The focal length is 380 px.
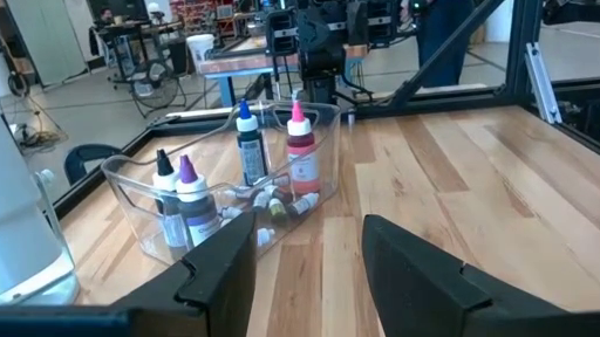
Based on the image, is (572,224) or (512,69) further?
(512,69)

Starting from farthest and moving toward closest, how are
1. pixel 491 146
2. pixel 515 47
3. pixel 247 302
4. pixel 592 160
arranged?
pixel 515 47
pixel 491 146
pixel 592 160
pixel 247 302

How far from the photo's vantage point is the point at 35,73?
121.27 inches

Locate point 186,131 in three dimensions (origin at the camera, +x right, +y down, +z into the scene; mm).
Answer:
(-248, -80, 816)

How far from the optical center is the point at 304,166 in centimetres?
44.9

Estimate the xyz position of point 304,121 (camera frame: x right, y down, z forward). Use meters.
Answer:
(0.004, -0.057, 0.460)

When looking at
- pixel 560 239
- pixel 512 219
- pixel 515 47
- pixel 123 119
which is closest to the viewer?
pixel 560 239

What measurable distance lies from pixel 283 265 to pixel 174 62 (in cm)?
381.3

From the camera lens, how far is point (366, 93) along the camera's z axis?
2.626ft

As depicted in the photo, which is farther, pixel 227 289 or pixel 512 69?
pixel 512 69

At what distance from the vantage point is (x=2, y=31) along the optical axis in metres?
3.00

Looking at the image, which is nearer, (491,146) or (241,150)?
(241,150)

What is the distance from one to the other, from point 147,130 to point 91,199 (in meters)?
0.28

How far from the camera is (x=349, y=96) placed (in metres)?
0.77

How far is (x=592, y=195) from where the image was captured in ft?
1.37

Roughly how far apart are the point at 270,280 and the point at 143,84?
12.287 ft

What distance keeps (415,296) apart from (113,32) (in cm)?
407.3

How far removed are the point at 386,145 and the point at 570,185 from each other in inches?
9.84

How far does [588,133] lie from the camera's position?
78.2 cm

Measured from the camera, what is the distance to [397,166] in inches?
21.40

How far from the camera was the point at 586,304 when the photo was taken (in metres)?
0.29

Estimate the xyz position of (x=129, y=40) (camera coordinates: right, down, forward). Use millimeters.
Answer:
(-1661, -1247, 3590)

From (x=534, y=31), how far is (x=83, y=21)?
402.3 cm
